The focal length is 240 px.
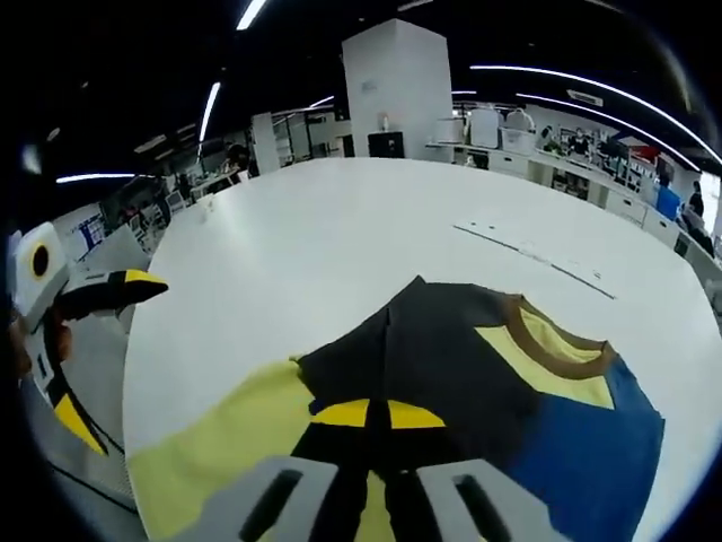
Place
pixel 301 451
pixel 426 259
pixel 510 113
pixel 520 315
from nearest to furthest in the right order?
pixel 301 451 < pixel 520 315 < pixel 426 259 < pixel 510 113

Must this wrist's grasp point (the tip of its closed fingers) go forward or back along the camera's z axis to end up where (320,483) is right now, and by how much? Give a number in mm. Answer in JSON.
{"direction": "back", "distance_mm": 78}

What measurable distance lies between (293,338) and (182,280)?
12.49 inches

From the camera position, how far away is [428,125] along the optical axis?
226.1cm

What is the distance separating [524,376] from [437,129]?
8.739ft

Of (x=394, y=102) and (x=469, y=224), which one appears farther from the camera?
(x=394, y=102)

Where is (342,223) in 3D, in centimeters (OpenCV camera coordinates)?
(-5.8, -12.7, 43.8)

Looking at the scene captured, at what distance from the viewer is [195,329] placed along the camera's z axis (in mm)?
240

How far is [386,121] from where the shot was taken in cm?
213.8

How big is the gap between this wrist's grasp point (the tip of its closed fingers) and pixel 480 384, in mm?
78

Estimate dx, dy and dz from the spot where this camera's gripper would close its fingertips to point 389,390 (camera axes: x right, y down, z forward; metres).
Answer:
(0.001, 0.017, 0.034)

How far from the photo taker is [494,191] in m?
0.566

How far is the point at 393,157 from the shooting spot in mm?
2310

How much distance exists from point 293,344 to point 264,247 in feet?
0.834

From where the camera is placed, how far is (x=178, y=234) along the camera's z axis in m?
0.625

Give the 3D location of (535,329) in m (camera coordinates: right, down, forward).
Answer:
(0.155, 0.038, 0.188)

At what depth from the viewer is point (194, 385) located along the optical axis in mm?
175

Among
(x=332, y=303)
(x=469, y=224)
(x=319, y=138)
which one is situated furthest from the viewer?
(x=319, y=138)

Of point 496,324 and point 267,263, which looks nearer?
point 496,324

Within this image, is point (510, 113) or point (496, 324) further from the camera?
point (510, 113)

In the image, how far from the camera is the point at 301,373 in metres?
0.183

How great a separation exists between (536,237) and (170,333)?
1.950 ft

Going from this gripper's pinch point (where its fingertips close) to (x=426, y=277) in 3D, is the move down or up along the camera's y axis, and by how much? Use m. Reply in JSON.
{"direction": "up", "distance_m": 0.070}

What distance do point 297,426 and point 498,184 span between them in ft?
2.603

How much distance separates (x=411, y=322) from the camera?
216mm

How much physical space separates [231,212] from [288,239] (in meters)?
0.439

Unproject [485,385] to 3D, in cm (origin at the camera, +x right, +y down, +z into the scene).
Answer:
(8.5, 7.3, 15.6)
